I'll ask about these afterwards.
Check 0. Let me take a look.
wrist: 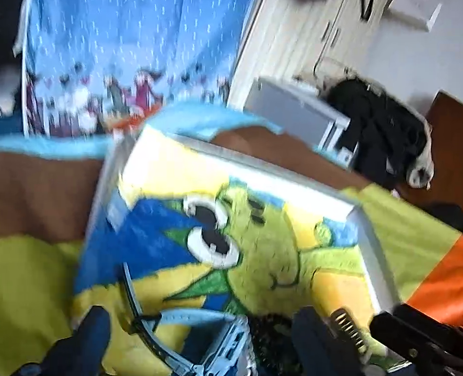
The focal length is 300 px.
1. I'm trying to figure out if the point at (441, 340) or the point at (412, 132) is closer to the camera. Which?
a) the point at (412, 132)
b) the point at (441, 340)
b) the point at (441, 340)
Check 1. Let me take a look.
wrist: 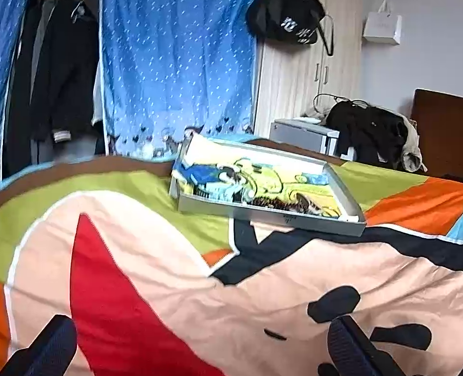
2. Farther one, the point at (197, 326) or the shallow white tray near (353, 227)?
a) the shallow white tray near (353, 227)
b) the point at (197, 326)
a) the shallow white tray near (353, 227)
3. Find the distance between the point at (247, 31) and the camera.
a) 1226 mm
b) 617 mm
a) 1226 mm
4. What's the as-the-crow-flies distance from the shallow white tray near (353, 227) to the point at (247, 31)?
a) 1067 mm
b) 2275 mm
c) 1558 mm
a) 1067 mm
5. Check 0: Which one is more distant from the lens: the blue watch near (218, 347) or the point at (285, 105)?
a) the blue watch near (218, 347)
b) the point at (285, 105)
b) the point at (285, 105)
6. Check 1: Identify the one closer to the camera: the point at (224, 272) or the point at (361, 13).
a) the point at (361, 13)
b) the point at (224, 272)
b) the point at (224, 272)
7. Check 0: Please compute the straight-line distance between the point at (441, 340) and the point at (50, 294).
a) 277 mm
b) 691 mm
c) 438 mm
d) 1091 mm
a) 277 mm
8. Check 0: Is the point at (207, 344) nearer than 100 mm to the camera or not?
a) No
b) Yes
a) No
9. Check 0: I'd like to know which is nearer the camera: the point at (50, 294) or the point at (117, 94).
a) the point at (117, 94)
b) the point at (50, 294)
b) the point at (50, 294)
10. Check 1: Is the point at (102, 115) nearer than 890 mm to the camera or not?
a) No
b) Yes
a) No
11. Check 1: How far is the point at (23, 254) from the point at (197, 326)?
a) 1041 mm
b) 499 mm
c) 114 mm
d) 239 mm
d) 239 mm
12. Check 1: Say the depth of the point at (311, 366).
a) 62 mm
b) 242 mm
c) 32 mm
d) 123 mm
b) 242 mm
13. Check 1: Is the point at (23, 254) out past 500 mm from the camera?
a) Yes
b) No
b) No
